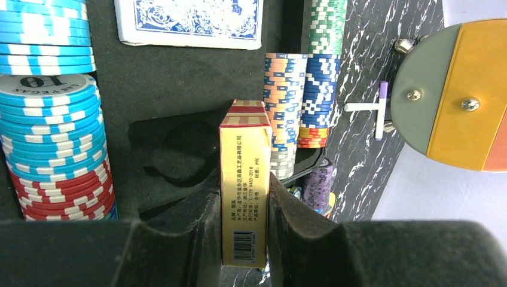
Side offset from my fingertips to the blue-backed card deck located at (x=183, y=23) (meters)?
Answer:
0.032 to the left
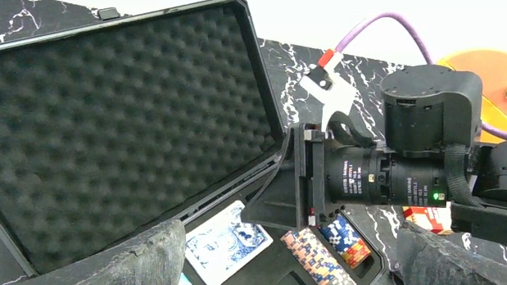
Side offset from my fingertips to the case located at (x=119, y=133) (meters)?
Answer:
0.181 to the left
